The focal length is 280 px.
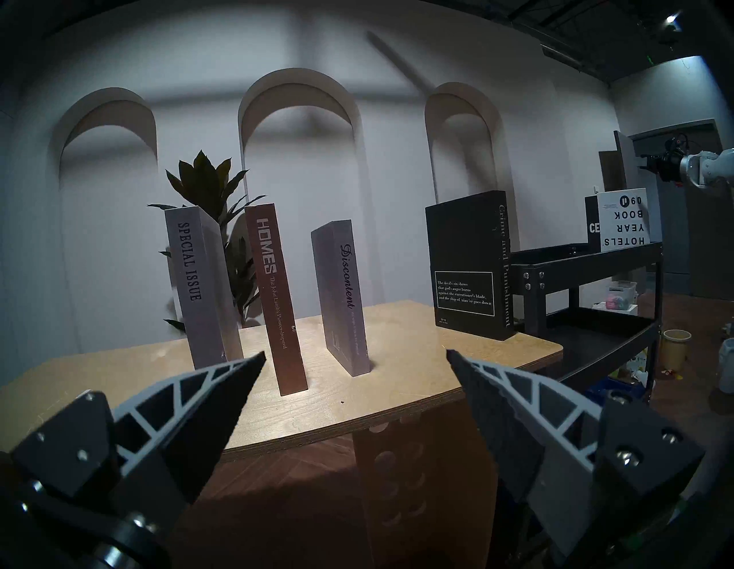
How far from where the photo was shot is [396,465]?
677 millimetres

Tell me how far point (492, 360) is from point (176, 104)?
204.1 cm

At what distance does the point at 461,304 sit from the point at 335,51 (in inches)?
79.95

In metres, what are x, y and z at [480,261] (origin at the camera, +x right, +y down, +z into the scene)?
(0.226, -0.040, 0.506)

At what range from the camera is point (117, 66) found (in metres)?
1.296

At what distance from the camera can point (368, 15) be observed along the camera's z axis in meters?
1.763

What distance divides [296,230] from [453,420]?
1.599 m

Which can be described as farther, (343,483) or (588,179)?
(588,179)

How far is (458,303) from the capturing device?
1.869 ft

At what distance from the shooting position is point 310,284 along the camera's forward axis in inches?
76.86

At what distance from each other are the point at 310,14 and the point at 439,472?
2638 millimetres

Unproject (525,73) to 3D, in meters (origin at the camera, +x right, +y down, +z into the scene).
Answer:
(1.572, -1.972, 2.225)

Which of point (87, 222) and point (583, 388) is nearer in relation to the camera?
point (583, 388)

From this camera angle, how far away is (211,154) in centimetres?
154.0

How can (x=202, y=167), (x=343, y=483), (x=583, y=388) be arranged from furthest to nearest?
(x=202, y=167), (x=343, y=483), (x=583, y=388)

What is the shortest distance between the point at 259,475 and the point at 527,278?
4.502 ft

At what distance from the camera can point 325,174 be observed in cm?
193.6

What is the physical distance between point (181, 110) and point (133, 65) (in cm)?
52.1

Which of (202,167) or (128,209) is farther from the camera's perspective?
(128,209)

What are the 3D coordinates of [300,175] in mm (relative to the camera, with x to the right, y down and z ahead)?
(-407, -739, 1887)

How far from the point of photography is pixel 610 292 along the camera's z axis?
1.775 m

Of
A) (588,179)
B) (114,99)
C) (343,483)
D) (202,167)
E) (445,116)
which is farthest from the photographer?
(588,179)

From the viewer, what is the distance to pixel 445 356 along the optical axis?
463mm
